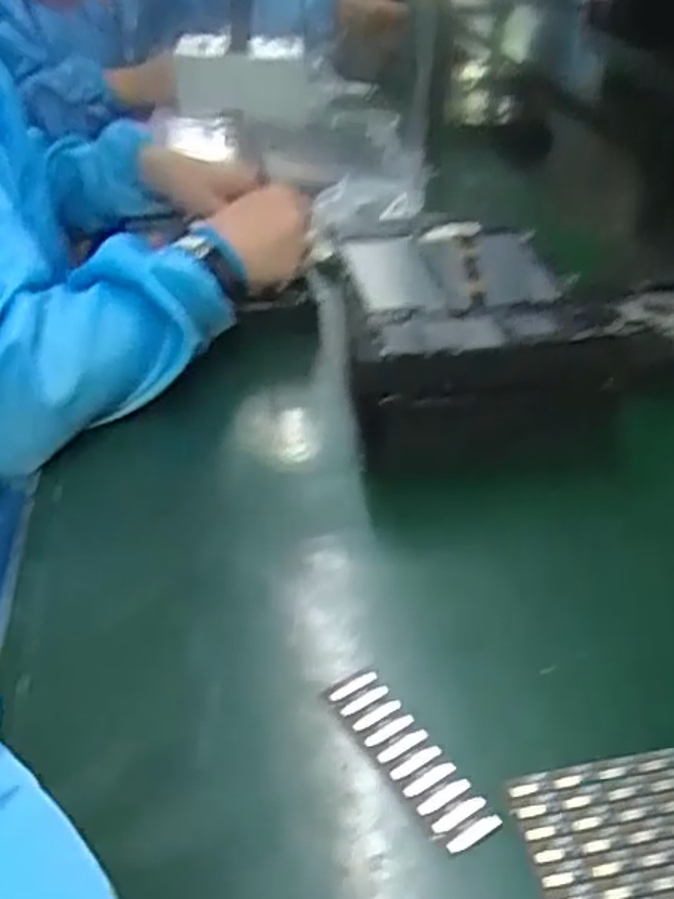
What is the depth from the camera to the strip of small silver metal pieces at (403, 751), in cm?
35.7
